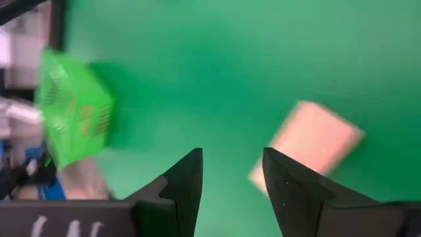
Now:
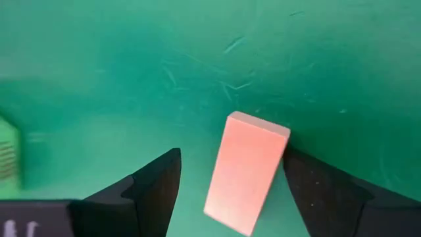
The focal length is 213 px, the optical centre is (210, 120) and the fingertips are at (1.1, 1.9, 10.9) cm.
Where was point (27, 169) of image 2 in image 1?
[113, 131]
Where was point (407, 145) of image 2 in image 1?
out of view
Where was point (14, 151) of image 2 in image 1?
[108, 114]
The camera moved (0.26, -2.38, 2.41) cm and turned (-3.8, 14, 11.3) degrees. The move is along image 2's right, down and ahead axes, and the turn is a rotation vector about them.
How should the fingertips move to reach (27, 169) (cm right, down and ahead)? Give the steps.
Same point in image 1: (113, 131)
Lens distortion: small
Corrected for the turn = (113, 131) rotated by (3.8, -14, -11.3) degrees = (45, 145)
Disparity in y = 145 - 169 = -24 px
Pixels from centre = 145 - 120 = 25 px
Depth = (focal length * move down - pixels from centre * move ahead) / disparity = (213 * (-2.38) - 25 * 2.41) / (-24) = (-506.94 - 60.25) / (-24) = -567.19 / (-24) = 23.6 cm
Right of the camera ~ -20.6 cm
Down from the camera ~ 5.5 cm
Offset = (right, down, depth) - fingertips = (-20.6, 5.5, 23.6) - (1.1, 1.9, 10.9) = (-21.7, 3.6, 12.7) cm
Between the fingers? no
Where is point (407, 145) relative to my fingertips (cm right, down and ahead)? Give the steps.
Same point in image 1: out of view, so can't triangulate
Depth by eye ~ 9.3 cm
Right of the camera = (x - centre x) * depth / focal length = (407 - 210) * 9.3 / 213 = 8.6 cm
Down from the camera = (y - centre y) * depth / focal length = (145 - 120) * 9.3 / 213 = 1.1 cm
Offset = (right, down, depth) - fingertips = (8.6, 1.1, 9.3) - (1.1, 1.9, 10.9) = (7.5, -0.8, -1.6) cm
Between the fingers? no
